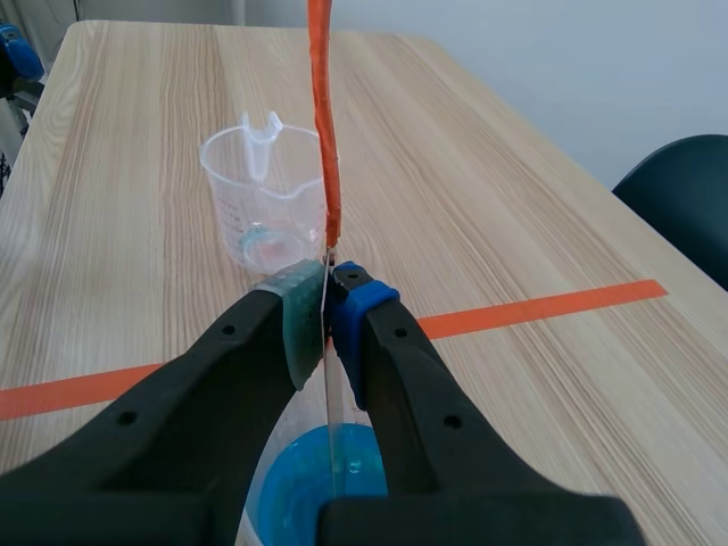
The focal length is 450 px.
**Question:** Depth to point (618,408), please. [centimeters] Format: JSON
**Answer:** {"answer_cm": 29.8}

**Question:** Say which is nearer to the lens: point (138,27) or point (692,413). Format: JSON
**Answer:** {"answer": "point (692,413)"}

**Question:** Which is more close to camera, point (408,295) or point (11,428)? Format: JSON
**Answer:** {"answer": "point (11,428)"}

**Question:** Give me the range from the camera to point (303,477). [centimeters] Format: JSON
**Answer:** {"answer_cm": 21.7}

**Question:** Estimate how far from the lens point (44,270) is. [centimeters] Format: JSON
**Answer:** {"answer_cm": 31.6}

